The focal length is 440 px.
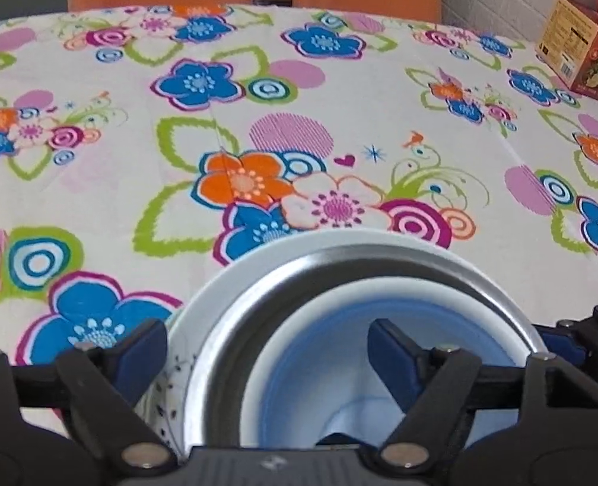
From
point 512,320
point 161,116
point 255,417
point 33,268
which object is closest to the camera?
point 255,417

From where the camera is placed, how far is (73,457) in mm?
56

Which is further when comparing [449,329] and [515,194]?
[515,194]

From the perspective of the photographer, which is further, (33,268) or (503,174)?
(503,174)

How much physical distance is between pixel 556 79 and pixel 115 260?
63.2cm

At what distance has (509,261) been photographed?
29.2 cm

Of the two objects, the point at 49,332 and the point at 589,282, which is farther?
the point at 589,282

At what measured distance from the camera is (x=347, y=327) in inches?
6.22

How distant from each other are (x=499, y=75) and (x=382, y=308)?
47.2 cm

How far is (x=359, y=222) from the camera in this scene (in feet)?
0.944

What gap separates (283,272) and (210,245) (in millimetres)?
104

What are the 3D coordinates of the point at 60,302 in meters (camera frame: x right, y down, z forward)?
(-0.126, 0.033, 0.210)

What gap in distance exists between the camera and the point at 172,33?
1.352 ft

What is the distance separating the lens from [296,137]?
333mm

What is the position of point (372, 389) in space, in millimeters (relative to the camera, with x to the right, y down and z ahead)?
(30, 60, 172)

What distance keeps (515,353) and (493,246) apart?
167 millimetres

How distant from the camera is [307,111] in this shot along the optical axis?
0.359m

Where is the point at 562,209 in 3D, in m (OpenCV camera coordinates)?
(0.237, -0.027, 0.345)

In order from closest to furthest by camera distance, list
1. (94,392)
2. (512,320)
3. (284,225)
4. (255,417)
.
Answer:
(94,392) < (255,417) < (512,320) < (284,225)

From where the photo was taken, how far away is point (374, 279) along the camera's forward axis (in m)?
0.160

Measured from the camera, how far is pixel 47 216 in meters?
0.242

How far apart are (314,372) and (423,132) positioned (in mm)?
280

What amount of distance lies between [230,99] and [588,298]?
0.329 m
